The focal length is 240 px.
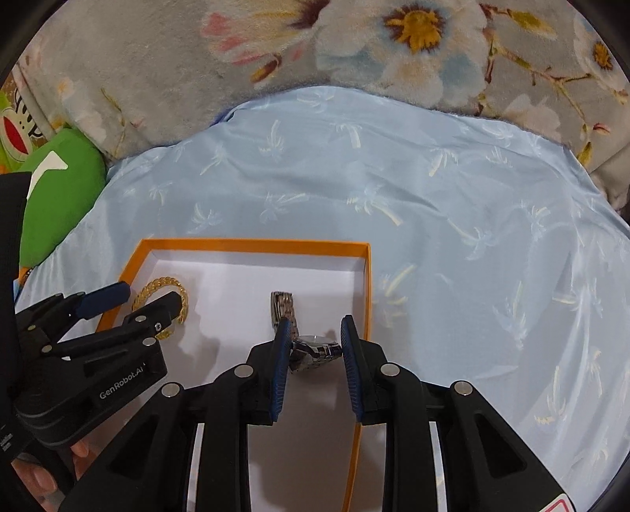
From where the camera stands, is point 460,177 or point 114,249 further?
point 114,249

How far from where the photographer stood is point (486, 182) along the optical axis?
0.622 ft

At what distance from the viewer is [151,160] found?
320 mm

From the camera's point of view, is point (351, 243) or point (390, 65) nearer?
point (351, 243)

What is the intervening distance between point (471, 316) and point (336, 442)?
0.399ft

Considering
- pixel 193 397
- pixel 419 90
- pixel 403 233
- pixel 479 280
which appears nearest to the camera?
pixel 193 397

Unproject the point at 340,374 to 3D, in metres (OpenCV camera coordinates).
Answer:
(0.015, 0.066, 0.136)

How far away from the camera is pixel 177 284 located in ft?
0.613

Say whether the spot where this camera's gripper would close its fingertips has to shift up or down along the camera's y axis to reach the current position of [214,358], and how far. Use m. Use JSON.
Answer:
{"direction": "down", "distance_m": 0.028}

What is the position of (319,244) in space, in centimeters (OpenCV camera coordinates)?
(0.2, -1.3, 16.3)

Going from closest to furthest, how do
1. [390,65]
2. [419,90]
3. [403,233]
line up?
[403,233] < [390,65] < [419,90]

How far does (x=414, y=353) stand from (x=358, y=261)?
0.242ft

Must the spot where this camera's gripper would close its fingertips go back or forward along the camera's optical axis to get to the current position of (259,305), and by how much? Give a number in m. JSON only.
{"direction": "forward", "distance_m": 0.041}

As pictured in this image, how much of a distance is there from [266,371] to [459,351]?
126 mm

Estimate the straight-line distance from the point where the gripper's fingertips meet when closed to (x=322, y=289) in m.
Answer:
0.046

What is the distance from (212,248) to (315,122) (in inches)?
6.94

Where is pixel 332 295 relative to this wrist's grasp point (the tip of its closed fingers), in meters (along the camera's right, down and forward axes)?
(0.010, -0.015, 0.039)

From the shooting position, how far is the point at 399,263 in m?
0.178

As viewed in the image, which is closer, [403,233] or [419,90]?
[403,233]

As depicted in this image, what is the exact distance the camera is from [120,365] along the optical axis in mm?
71

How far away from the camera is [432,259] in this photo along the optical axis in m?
0.174

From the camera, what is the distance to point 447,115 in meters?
0.239

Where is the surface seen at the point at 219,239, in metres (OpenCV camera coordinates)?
(-0.073, -0.019, 0.173)

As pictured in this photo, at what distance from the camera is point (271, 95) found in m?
0.271

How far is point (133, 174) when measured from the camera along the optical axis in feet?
0.989

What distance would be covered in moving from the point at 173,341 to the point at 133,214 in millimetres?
200
